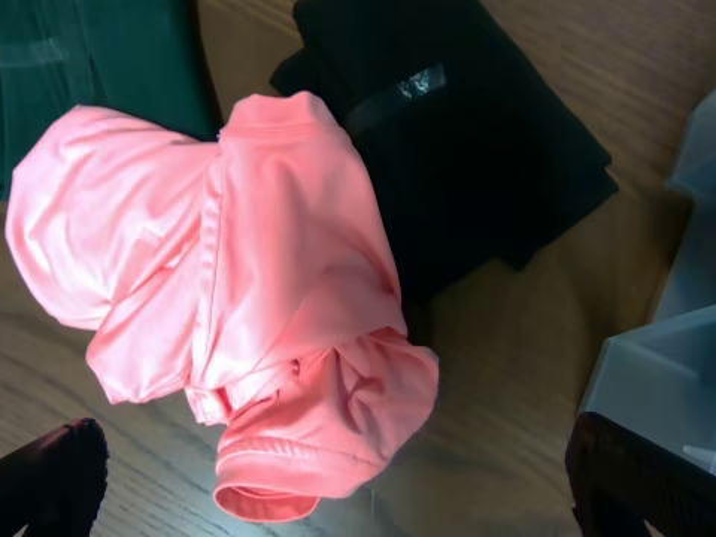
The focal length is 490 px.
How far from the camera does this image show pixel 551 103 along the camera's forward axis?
0.273 metres

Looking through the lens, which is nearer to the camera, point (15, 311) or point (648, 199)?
point (15, 311)

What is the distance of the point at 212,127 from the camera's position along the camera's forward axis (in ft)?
0.929

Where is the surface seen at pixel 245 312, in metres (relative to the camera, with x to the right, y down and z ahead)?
(-0.052, 0.020, 0.221)

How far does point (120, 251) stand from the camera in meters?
0.232

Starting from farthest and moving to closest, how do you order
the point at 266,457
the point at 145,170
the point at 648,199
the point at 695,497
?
the point at 648,199 → the point at 145,170 → the point at 266,457 → the point at 695,497

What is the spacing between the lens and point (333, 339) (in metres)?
0.222

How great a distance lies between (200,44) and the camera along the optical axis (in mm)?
310

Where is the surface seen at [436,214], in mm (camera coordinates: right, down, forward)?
(40, -28, 254)

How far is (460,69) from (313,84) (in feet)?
0.263

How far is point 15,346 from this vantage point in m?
0.268

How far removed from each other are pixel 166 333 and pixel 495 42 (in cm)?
23.5

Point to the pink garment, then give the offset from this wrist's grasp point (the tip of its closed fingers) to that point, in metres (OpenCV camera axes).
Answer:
[218,255], offset (-0.057, -0.040, 0.126)

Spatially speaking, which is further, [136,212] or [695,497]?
[136,212]

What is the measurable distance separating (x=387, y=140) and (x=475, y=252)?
7.7 cm

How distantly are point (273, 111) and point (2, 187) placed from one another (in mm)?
157

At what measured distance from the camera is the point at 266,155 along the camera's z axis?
0.217 metres

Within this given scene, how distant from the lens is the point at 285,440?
0.704ft
